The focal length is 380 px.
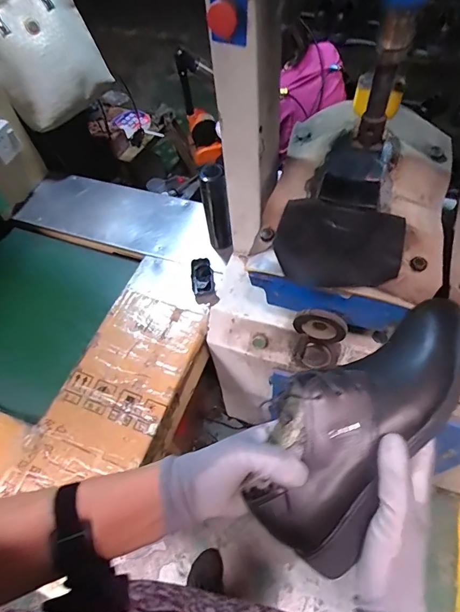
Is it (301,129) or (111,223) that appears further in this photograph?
(111,223)

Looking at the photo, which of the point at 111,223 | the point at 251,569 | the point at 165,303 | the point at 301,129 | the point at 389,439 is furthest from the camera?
the point at 251,569

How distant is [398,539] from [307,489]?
0.076 meters

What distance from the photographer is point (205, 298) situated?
95.8cm

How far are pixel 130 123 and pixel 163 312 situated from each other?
4.282ft

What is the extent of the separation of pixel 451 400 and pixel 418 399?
0.027m

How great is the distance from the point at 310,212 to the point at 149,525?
1.851 ft

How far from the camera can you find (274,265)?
0.688 m

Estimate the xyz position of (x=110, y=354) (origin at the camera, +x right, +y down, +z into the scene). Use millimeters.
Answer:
(-282, 114, 908)

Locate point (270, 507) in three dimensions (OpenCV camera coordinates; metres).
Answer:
(0.035, 0.174, 0.331)

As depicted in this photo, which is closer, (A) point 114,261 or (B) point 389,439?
(B) point 389,439

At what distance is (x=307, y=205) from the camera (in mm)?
719

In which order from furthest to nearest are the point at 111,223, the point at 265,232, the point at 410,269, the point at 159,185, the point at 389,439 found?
1. the point at 159,185
2. the point at 111,223
3. the point at 265,232
4. the point at 410,269
5. the point at 389,439

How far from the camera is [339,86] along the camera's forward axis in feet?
4.266

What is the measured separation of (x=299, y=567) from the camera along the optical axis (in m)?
1.259

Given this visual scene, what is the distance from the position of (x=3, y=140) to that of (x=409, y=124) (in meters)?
1.130

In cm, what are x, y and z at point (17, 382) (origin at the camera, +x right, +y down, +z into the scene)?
(-60.0, 21.5, 108.4)

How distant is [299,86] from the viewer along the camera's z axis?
1.251 metres

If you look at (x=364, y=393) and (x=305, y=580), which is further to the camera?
(x=305, y=580)

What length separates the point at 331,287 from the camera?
2.127 feet

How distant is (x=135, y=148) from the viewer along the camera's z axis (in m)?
1.806

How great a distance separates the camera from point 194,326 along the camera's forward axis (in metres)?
0.935

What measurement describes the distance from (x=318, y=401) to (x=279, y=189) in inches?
19.81
